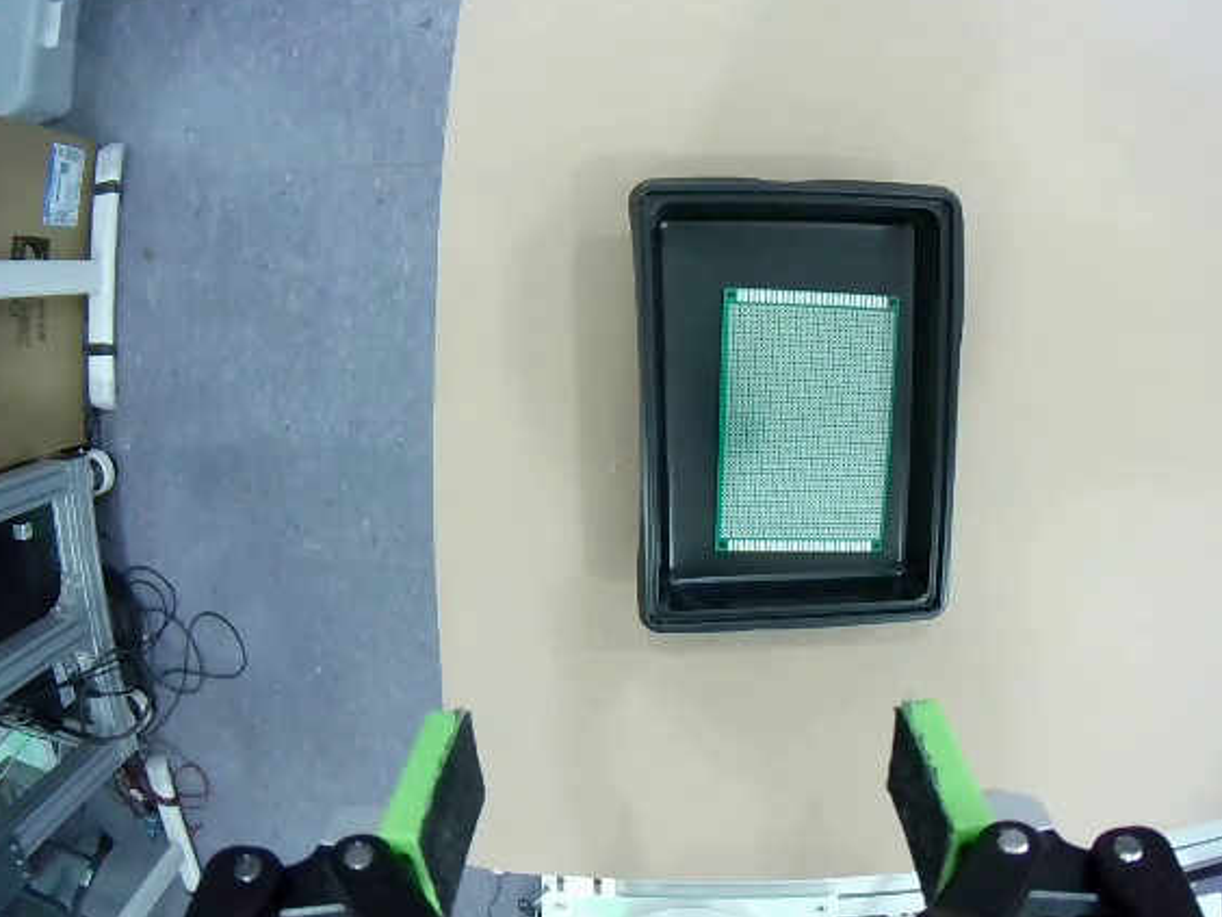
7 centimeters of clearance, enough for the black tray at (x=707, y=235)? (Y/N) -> N
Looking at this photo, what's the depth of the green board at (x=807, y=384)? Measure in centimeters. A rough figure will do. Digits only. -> 34
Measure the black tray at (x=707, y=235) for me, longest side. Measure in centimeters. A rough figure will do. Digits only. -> 19
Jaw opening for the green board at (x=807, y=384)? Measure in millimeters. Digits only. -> 79
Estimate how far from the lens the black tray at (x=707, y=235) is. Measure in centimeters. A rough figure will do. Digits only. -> 33
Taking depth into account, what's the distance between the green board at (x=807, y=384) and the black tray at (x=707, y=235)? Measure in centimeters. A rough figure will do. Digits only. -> 8
